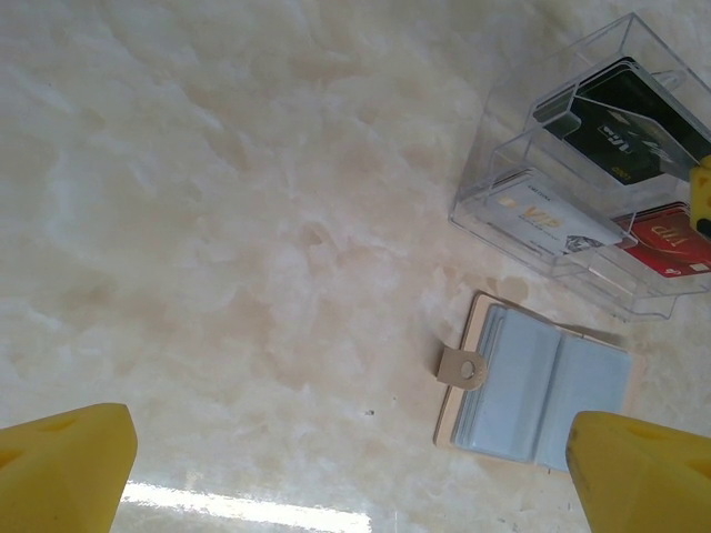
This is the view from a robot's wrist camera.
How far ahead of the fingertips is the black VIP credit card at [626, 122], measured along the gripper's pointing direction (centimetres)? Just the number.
17.6

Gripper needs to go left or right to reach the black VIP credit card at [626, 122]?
right

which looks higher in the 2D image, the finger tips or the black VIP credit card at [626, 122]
the black VIP credit card at [626, 122]

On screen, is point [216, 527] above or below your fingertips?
below

